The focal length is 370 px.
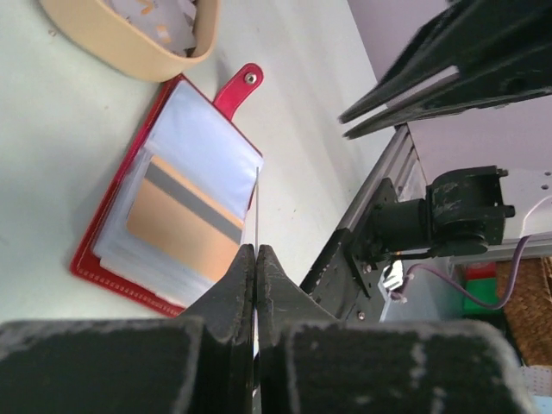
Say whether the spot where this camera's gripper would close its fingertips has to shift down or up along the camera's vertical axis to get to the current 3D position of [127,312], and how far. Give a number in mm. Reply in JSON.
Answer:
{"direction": "down", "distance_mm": 41}

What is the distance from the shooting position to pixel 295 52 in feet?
1.380

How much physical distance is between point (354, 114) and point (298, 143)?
0.189 m

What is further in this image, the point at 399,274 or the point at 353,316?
the point at 399,274

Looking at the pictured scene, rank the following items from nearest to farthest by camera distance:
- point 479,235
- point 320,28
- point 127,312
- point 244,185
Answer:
point 127,312
point 244,185
point 479,235
point 320,28

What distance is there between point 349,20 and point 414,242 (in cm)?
36.8

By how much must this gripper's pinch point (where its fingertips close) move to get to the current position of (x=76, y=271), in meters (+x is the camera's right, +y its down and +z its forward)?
(-0.093, 0.014, 0.032)

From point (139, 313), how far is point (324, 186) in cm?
26.0

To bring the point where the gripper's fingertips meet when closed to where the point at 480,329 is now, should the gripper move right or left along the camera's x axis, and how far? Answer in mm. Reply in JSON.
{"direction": "right", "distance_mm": 26}

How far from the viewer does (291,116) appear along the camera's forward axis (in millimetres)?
385

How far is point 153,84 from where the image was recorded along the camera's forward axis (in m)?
0.248

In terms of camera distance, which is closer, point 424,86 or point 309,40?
point 424,86

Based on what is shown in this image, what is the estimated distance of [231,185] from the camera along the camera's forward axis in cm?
27.7

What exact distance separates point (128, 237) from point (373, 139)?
0.456 meters

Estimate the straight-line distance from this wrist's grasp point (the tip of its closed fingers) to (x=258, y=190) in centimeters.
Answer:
17.3

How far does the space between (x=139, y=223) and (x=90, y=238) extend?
0.026 m

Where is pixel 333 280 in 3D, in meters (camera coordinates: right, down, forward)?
(0.059, 0.076, 0.385)

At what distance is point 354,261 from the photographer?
41.6 centimetres

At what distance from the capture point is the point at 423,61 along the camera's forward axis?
17.8 cm

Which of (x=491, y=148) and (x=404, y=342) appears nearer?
(x=404, y=342)

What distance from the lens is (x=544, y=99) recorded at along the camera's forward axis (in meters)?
0.610

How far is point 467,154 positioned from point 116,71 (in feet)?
2.175

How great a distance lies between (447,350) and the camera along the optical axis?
0.032 m

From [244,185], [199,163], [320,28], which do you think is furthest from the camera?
[320,28]

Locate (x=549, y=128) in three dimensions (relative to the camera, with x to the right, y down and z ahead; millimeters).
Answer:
(453, -129, 628)

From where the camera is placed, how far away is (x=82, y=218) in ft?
0.630

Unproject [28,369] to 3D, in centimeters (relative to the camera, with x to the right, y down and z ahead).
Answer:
(-2.1, 1.4, 3.0)
